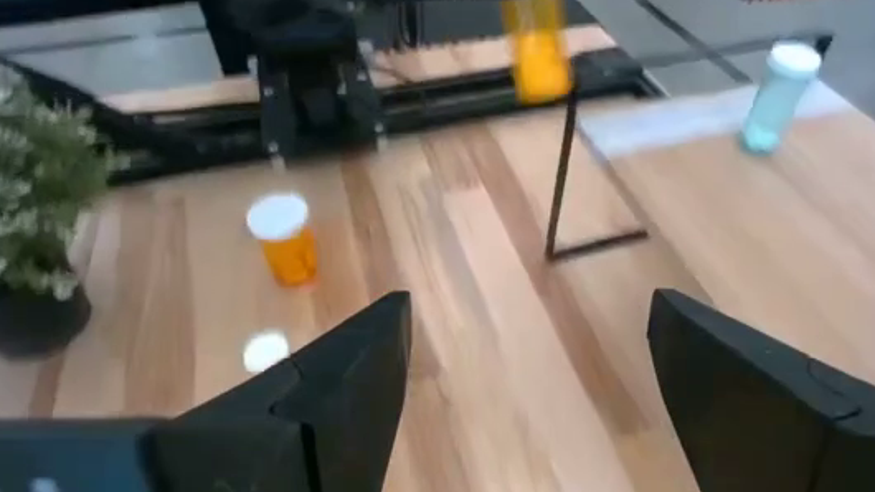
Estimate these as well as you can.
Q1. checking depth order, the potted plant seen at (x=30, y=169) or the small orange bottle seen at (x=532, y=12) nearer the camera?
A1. The nearer one is the small orange bottle.

